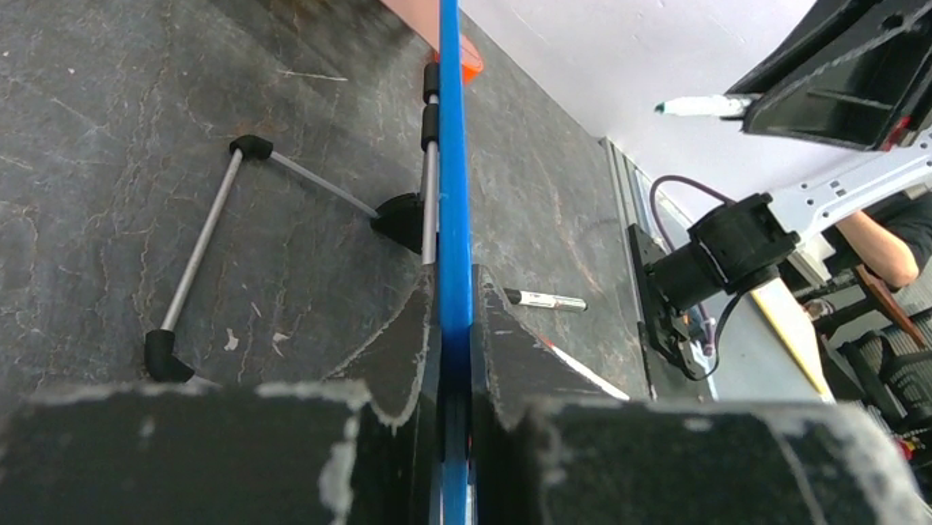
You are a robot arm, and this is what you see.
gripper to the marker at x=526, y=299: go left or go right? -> Right
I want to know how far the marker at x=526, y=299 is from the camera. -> 45 centimeters
